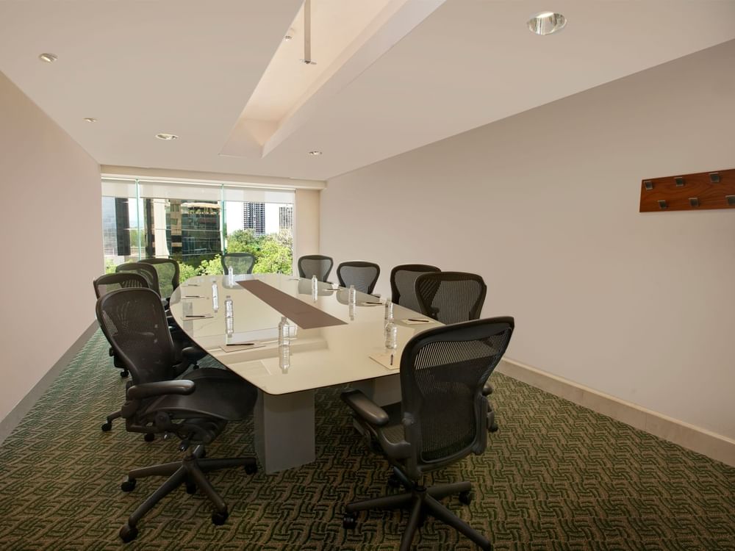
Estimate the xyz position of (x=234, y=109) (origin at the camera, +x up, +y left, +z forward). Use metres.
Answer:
(1.56, 1.24, 3.51)

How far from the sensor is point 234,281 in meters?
5.35

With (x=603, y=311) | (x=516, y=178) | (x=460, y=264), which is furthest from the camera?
(x=460, y=264)

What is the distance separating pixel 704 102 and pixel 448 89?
1744 mm

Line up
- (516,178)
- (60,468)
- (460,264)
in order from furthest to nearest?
(460,264) → (516,178) → (60,468)

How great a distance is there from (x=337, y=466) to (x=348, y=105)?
2.93 metres

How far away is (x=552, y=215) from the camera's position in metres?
3.64

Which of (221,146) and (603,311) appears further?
(221,146)

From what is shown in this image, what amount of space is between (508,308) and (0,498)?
14.0ft

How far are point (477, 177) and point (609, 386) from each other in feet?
8.49

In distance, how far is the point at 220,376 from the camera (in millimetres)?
2395

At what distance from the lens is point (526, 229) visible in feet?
12.8

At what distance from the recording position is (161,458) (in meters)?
2.51

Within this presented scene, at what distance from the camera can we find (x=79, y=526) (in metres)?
1.93

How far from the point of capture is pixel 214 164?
21.1ft

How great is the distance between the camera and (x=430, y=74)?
8.77 ft

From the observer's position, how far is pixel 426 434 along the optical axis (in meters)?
1.65

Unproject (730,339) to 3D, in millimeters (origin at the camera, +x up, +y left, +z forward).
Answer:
(-434, -2454, 2527)

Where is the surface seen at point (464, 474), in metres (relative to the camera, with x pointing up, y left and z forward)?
(-1.28, -0.62, 2.40)

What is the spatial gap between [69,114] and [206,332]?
2.86 m

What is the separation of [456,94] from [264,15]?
1640mm

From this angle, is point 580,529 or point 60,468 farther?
point 60,468

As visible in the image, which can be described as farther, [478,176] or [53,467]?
[478,176]
